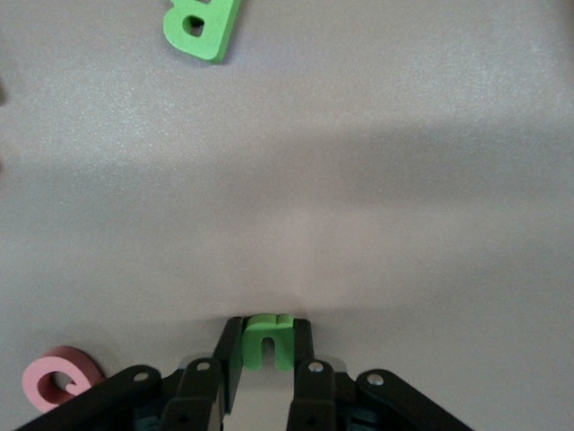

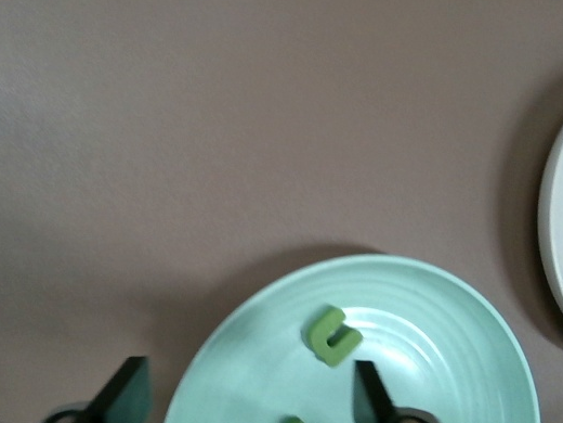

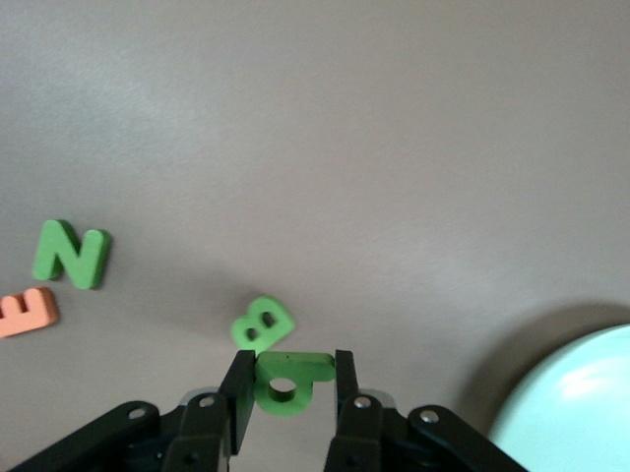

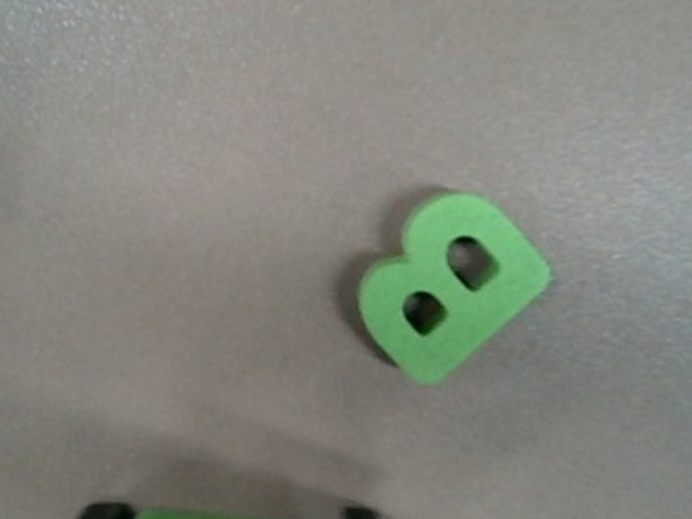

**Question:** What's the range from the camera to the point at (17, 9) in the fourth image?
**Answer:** Around 13.6 centimetres.

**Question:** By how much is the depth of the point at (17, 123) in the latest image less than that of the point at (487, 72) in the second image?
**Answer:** 11.2 centimetres.

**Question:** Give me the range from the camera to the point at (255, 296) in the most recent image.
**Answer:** Around 14.7 centimetres.

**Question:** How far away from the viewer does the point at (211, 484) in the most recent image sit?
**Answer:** Around 15.2 centimetres.

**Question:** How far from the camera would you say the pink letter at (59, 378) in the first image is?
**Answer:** Around 16.6 centimetres.

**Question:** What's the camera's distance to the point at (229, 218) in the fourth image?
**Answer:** Around 14.4 centimetres.

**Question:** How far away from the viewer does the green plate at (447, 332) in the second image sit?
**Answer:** Around 22.7 centimetres.

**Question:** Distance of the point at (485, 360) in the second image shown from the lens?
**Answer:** Around 22.7 centimetres.

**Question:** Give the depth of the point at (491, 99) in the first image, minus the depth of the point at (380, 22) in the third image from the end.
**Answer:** -10.2 centimetres.

